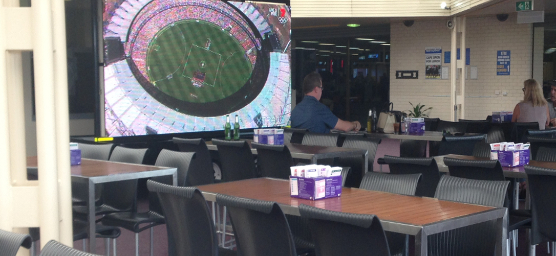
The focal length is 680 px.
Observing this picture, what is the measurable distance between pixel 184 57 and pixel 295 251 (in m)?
5.78

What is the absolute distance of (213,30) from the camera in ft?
28.2

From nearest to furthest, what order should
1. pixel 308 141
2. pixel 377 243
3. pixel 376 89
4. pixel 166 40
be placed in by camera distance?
pixel 377 243 → pixel 308 141 → pixel 166 40 → pixel 376 89

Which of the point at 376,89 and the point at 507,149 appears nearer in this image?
the point at 507,149

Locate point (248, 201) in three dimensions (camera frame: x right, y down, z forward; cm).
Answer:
(-13, 32, 297)

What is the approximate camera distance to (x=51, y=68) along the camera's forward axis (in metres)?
3.21

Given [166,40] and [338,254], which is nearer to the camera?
[338,254]

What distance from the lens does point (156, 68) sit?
26.7ft

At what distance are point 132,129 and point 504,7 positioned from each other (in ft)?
23.6

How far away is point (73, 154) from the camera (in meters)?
4.91

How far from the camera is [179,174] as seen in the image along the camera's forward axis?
4.88 metres

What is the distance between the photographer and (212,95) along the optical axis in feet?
28.4

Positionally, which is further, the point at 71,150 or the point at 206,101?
the point at 206,101

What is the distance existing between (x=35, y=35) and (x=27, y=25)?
9cm

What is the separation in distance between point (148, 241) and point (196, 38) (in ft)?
9.61

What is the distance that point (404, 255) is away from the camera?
341cm

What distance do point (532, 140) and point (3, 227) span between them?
404cm

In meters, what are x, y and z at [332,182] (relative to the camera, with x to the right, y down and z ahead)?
(0.28, 0.28, 3.46)

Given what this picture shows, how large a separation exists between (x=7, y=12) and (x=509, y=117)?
7.30 m

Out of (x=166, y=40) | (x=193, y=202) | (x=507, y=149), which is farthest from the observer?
(x=166, y=40)

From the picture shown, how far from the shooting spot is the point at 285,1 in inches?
368

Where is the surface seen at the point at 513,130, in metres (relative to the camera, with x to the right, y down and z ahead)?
(2.62, 0.03, 7.45)

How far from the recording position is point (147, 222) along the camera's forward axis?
4524mm
